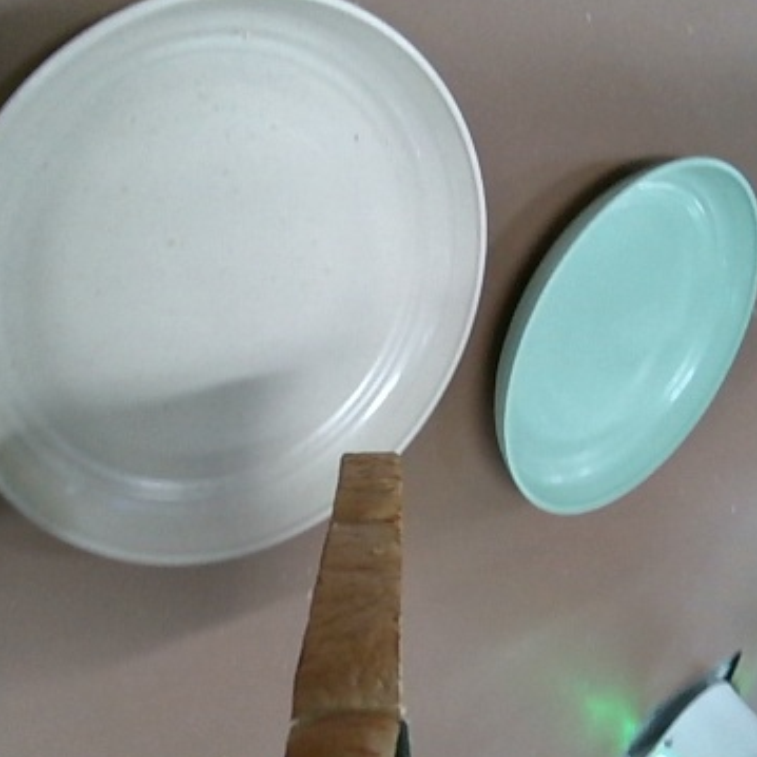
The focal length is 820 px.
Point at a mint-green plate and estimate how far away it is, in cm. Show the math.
Position in the image: (631, 317)
Edges: (540, 505), (713, 158)
Apparent span = √((713 - 540)² + (505 - 158)²) = 388 px
True span ≈ 20.2 cm
Depth = focal length × true span / apparent span = 820 × 20.2 / 388 = 42.7 cm
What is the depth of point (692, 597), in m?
0.758
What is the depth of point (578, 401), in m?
0.469
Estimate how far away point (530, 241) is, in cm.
38.7
